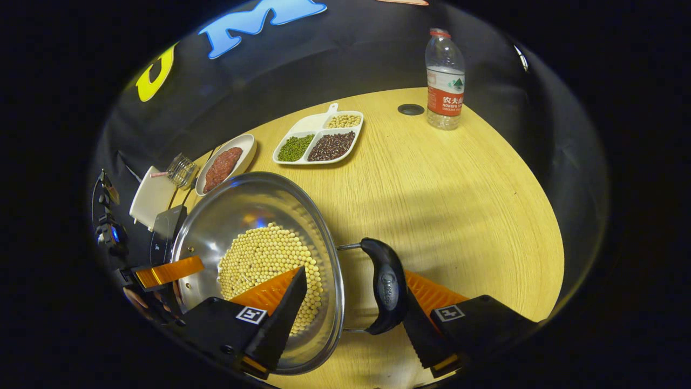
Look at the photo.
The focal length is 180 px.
the spot at pixel (412,323) depth (cm):
7.6
the spot at pixel (200,235) → the spot at pixel (313,317) length (cm):
21.6
distance from camera to the spot at pixel (324,315) (cm):
13.6
distance camera to the spot at pixel (200,235) (cm):
19.5
the spot at pixel (375,128) observed depth (cm):
28.4
distance from the spot at pixel (412,323) to the spot at pixel (375,128) (cm):
31.1
